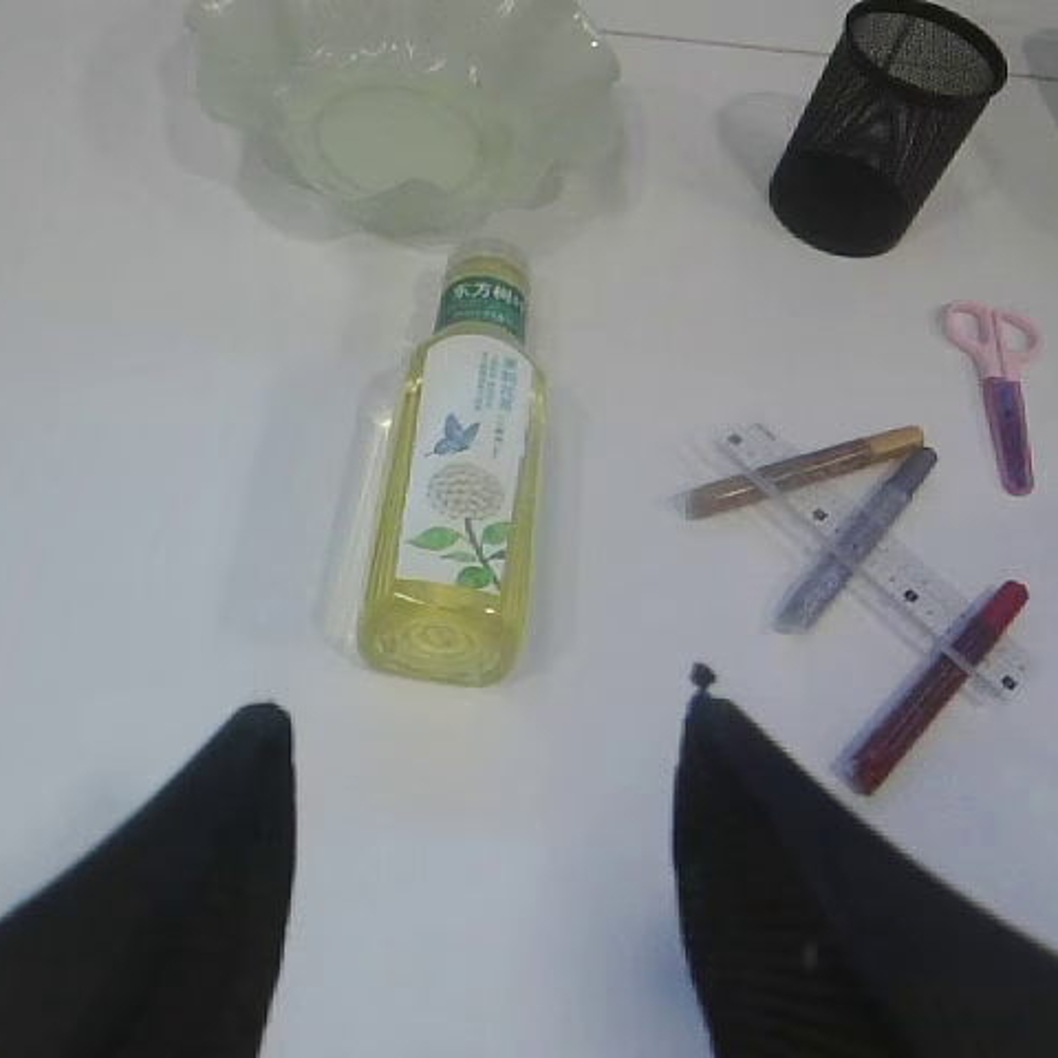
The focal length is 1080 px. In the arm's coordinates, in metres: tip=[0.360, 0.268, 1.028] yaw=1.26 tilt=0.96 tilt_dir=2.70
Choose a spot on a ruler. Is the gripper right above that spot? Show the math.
Ruler: at (918, 605)
Where the gripper would land: (316, 1056)
Gap right in the picture ≈ 0.239 m
Gap up in the picture ≈ 0.175 m
Picture right, in the arm's axes = (cos(yaw), sin(yaw)) = (cos(1.26), sin(1.26)) = (0.306, 0.952)
Picture up, in the arm's axes = (-sin(yaw), cos(yaw)) = (-0.952, 0.306)
Move = gap right * picture right + gap up * picture up = 0.239 * (0.306, 0.952) + 0.175 * (-0.952, 0.306) = (-0.093, 0.281) m
Goal = tip + move = (0.360, 0.268) + (-0.093, 0.281) = (0.267, 0.549) m
Length of the move = sqrt((-0.093)^2 + 0.281^2) = 0.296 m
Lined up (within 0.02 m)? 0.296 >= 0.02, so no
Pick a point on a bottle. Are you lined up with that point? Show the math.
Bottle: at (452, 549)
Where the gripper would land: (316, 1056)
Gap right in the picture ≈ 0.031 m
Gap up in the picture ≈ 0.152 m
Picture right, in the arm's axes = (cos(yaw), sin(yaw)) = (cos(1.26), sin(1.26)) = (0.306, 0.952)
Picture up, in the arm's axes = (-sin(yaw), cos(yaw)) = (-0.952, 0.306)
Move = gap right * picture right + gap up * picture up = 0.031 * (0.306, 0.952) + 0.152 * (-0.952, 0.306) = (-0.135, 0.076) m
Goal = tip + move = (0.360, 0.268) + (-0.135, 0.076) = (0.225, 0.344) m
Length of the move = sqrt((-0.135)^2 + 0.076^2) = 0.155 m
Lined up (within 0.02 m)? 0.155 >= 0.02, so no
